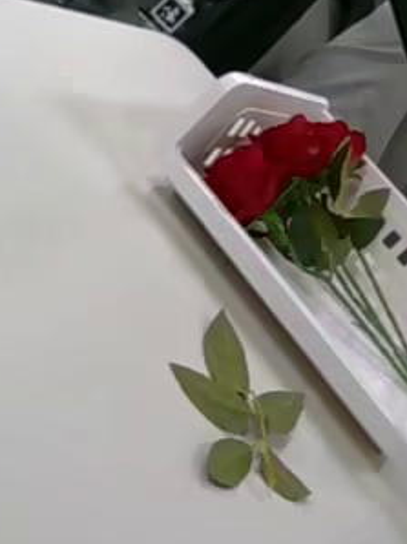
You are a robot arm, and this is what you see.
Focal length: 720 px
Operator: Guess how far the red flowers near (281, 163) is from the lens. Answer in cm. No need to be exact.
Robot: 66 centimetres
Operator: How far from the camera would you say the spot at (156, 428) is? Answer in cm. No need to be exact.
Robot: 44 centimetres
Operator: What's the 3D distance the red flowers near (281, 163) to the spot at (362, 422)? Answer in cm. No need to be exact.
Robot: 24 centimetres
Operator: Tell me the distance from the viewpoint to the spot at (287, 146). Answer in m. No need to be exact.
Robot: 0.66 metres
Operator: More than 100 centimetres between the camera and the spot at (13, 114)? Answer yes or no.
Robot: no
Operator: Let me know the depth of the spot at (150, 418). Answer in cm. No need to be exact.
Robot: 44 centimetres
